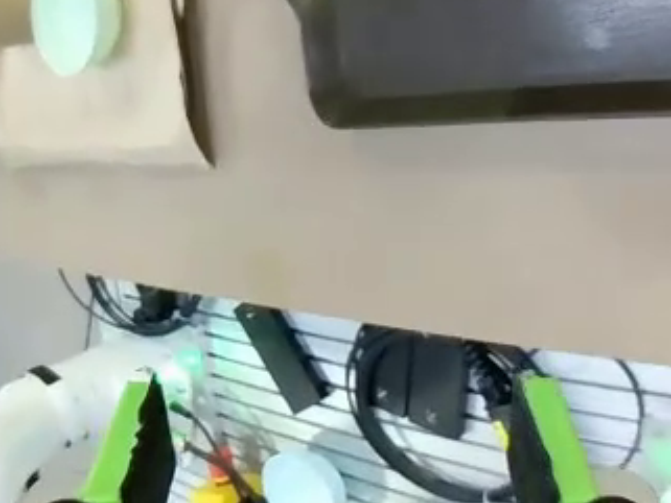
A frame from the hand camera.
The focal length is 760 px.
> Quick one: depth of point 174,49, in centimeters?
63.0 centimeters
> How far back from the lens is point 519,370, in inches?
27.1 inches
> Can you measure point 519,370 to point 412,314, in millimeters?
168 millimeters
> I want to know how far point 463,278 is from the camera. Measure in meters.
0.542 meters
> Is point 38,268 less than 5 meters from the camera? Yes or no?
yes
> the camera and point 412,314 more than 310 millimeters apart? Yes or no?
yes
